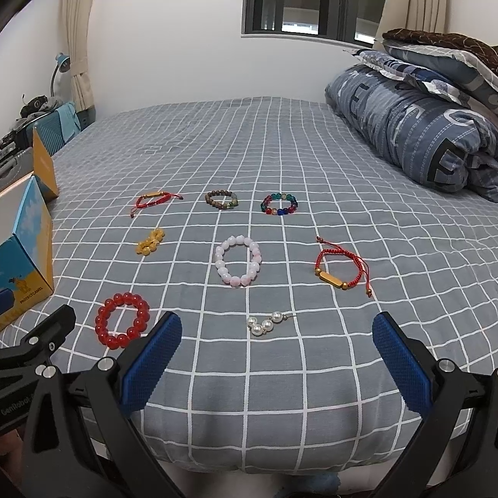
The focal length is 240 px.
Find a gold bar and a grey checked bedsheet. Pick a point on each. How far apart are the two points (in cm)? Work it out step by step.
Gold bar: pixel (329, 279), depth ≈ 27.6 cm
Grey checked bedsheet: pixel (465, 270), depth ≈ 28.0 cm
Gap across the image ≈ 22.6 cm
Depth gap = 28.0 − 27.6 = 0.4 cm
Distance = √(gap across the image² + depth gap²) = √(22.6² + 0.4²) = 22.6 cm
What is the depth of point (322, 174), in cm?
50.7
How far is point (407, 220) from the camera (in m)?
0.372
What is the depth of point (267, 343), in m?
0.210
